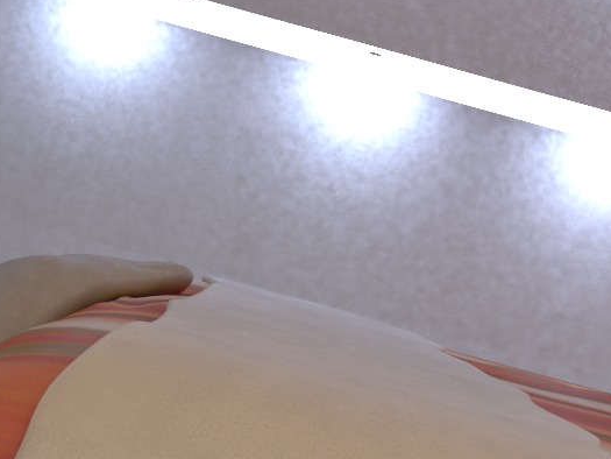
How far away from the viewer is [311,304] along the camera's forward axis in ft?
7.36

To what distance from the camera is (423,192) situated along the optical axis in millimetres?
3794

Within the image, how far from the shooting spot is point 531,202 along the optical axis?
3.81m

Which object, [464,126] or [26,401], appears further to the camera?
[464,126]

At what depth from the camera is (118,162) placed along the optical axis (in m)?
3.76

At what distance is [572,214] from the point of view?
3814 millimetres

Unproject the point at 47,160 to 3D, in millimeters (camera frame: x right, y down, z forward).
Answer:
(-939, -251, 3749)

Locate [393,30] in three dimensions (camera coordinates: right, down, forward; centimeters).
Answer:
(30, -67, 358)

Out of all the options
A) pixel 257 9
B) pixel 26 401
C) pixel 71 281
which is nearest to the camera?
pixel 26 401

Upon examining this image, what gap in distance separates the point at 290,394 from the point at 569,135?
320 cm

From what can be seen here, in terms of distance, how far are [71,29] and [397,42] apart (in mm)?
1173

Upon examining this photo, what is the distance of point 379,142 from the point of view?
3.79 metres

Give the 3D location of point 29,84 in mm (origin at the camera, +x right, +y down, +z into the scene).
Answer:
(-998, -522, 3753)

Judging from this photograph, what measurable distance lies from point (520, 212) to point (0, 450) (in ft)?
10.7

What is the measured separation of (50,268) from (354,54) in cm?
221

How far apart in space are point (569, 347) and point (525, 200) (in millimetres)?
562

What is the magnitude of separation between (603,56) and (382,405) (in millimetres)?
3016

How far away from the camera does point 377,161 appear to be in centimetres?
379

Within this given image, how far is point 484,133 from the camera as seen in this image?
3809 millimetres

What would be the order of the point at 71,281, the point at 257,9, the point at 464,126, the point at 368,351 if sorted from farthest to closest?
1. the point at 464,126
2. the point at 257,9
3. the point at 71,281
4. the point at 368,351

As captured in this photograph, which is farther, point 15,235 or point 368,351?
point 15,235

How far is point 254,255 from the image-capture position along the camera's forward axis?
3.77 m

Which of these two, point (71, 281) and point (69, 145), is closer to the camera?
point (71, 281)
